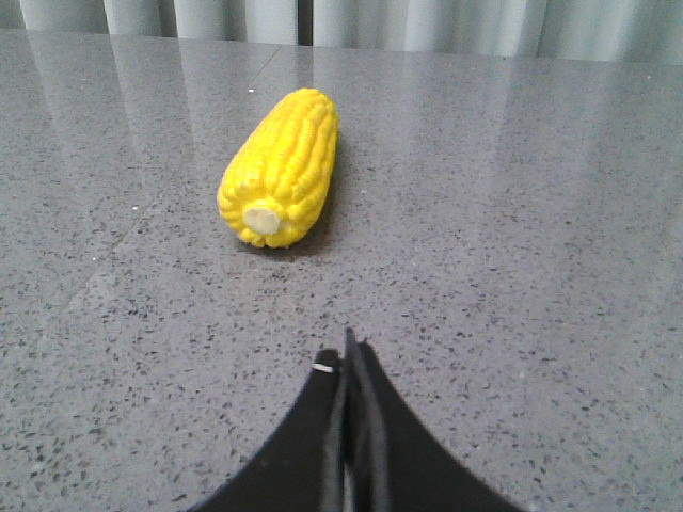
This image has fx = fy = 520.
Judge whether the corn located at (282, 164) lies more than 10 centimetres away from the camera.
yes
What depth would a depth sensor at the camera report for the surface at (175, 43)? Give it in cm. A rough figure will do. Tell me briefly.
In camera coordinates, the surface at (175, 43) has a depth of 65 centimetres.
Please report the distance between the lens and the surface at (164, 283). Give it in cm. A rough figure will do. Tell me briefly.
In camera coordinates, the surface at (164, 283) has a depth of 24 centimetres.
